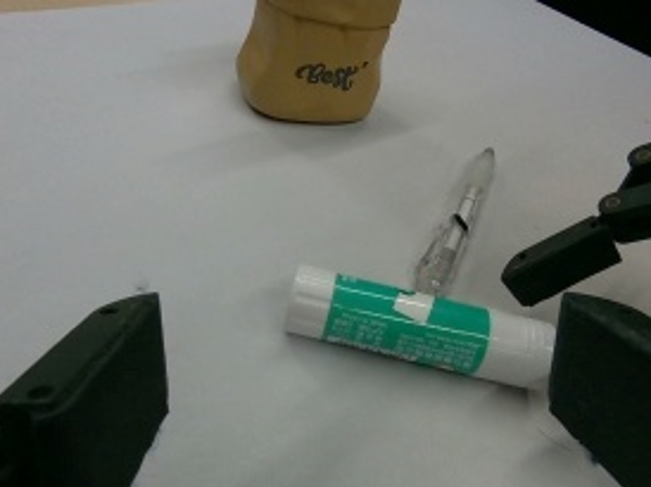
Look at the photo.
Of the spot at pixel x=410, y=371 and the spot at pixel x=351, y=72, the spot at pixel x=351, y=72 is higher.
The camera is 15.2 centimeters above the work surface.
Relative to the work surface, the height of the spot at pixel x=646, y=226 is 5.9 centimeters.
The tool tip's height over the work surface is 6.8 centimeters.
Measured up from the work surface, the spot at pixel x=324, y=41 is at 5.1 centimeters.
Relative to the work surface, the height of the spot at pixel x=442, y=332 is 2.1 centimeters.
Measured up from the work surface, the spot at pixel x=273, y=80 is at 2.5 centimeters.
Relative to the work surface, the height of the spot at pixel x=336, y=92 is 2.4 centimeters.
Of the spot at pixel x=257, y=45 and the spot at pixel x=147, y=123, the spot at pixel x=257, y=45 is higher.
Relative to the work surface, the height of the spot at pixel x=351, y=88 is 2.6 centimeters.
